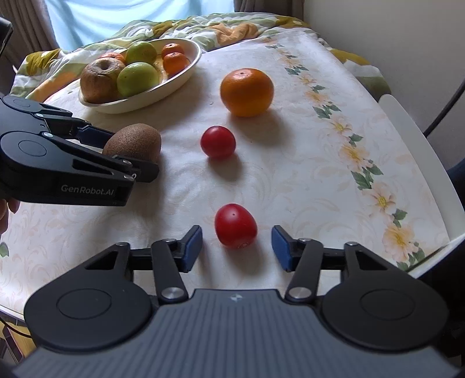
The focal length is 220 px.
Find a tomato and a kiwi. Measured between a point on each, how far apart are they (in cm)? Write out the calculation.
Tomato: at (234, 225), depth ≈ 13.4 cm
Kiwi: at (139, 141), depth ≈ 17.3 cm
Gap in the image plane ≈ 10.3 cm
Depth gap = 17.3 − 13.4 = 3.9 cm
Straight-line distance = √(gap in the image plane² + depth gap²) = √(10.3² + 3.9²) = 11.0 cm
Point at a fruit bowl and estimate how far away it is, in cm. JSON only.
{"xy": [168, 84], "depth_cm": 23.0}
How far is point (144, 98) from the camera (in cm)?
22.4
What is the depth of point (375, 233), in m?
0.152
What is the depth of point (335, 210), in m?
0.169
